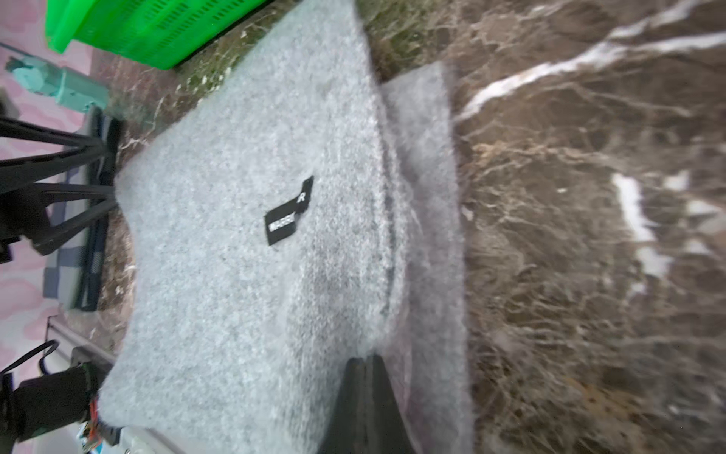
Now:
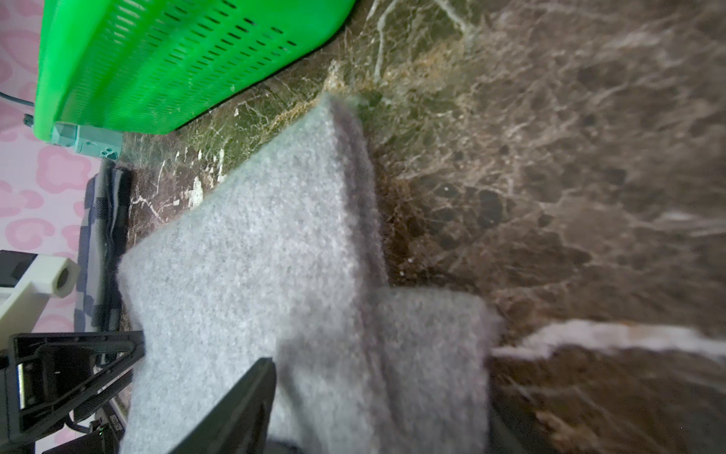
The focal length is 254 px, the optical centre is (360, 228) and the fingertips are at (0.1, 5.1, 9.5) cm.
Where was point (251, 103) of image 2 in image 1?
[258, 23]
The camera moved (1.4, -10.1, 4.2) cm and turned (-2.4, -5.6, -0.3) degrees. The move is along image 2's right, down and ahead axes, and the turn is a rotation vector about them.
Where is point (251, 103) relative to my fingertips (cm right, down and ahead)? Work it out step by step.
In image 1: (258, 23)
Lens distortion: small, but non-square pixels can throw off triangulation
Depth ≈ 20.1 cm
Right of the camera ≈ -8.6 cm
Down from the camera ≈ -9.2 cm
From the fingertips = (right, down, depth) − fingertips = (-8.6, -9.2, 20.1) − (0.1, 5.1, 9.5) = (-8.7, -14.3, 10.6) cm
Between the fingers? no
